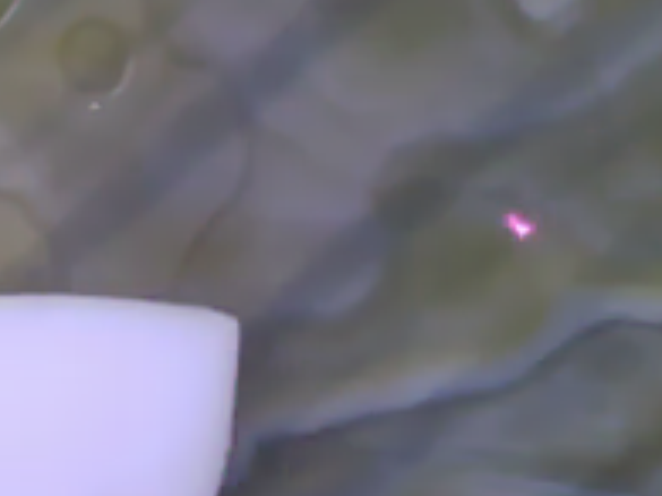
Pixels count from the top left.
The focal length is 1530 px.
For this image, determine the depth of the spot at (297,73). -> About 29.1 centimetres from the camera.
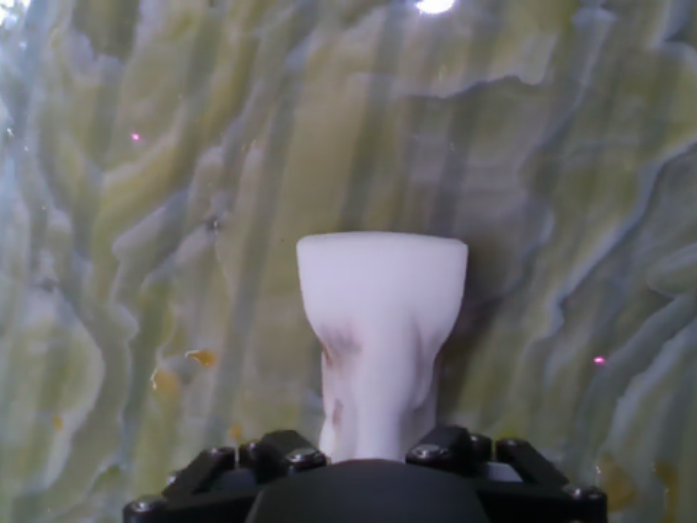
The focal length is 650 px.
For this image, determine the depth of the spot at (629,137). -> About 28.0 centimetres from the camera.
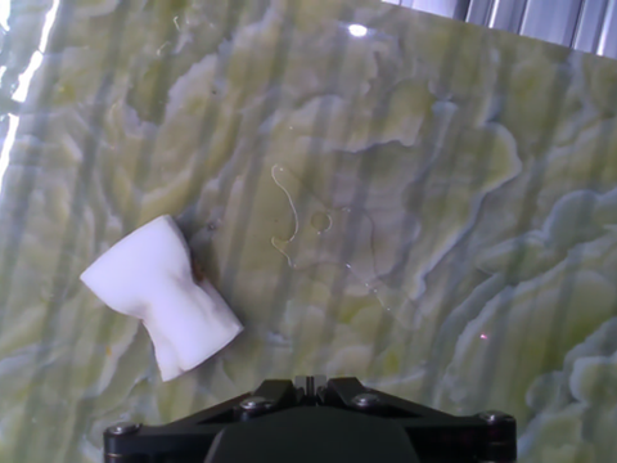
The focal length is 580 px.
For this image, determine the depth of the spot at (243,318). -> About 42.7 centimetres from the camera.
